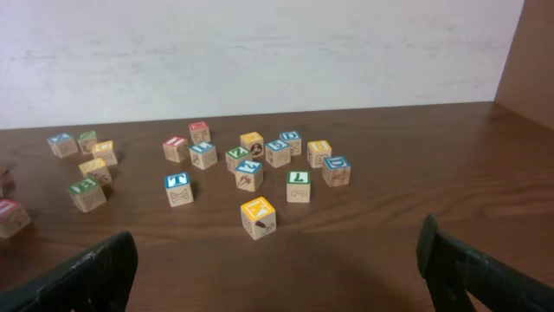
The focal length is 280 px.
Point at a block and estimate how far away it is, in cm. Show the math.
Position in the image: (256, 211)
Edges: (250, 201), (267, 234)
Span in the image = √((267 − 250)² + (234 − 201)²) = 37 px
Actual span ≈ 4.2 cm
Distance from the camera = focal length × actual span / span in the image = 280 × 4.2 / 37 = 31.8 cm
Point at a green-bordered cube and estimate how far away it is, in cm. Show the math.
Position in the image: (239, 154)
Edges: (226, 165), (247, 149)
Span in the image = √((247 − 226)² + (165 − 149)²) = 26 px
Actual span ≈ 3.9 cm
Distance from the camera = focal length × actual span / span in the image = 280 × 3.9 / 26 = 42.0 cm
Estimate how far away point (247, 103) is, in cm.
61.1
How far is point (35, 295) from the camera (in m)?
0.059
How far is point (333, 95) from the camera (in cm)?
61.9
